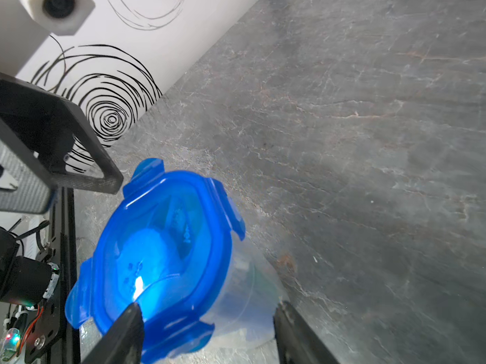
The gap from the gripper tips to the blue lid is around 1.4 inches.
